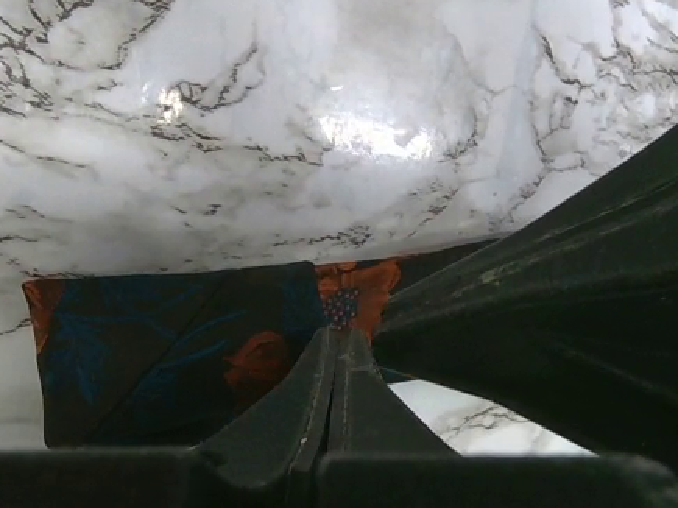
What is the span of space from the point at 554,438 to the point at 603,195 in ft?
0.545

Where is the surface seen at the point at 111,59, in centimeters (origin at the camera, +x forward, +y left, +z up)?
(14.4, 5.2, 4.5)

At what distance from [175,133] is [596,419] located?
0.116m

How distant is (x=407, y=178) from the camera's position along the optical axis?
189 millimetres

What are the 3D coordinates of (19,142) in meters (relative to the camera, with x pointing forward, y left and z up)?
(0.137, 0.070, 0.024)

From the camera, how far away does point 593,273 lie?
96 millimetres

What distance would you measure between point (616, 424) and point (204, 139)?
0.115 meters

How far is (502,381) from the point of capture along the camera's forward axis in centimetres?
12.4

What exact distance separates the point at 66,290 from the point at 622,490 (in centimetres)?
11.9

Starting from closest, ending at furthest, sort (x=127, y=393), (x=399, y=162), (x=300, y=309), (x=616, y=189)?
(x=616, y=189) < (x=127, y=393) < (x=300, y=309) < (x=399, y=162)

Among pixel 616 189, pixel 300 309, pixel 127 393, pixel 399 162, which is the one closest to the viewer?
pixel 616 189

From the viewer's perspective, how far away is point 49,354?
12.5 cm

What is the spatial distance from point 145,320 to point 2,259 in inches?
1.46

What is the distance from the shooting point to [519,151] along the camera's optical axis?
0.211 m

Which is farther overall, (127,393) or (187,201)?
(187,201)

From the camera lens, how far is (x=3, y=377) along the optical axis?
0.462ft

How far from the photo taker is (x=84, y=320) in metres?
0.126

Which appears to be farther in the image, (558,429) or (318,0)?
(318,0)

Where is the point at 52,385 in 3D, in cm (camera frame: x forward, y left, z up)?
(12.4, 5.8, -2.7)

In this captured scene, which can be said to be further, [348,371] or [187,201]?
[187,201]

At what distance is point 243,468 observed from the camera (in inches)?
2.80

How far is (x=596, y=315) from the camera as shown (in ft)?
0.336

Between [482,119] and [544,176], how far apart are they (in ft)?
0.120
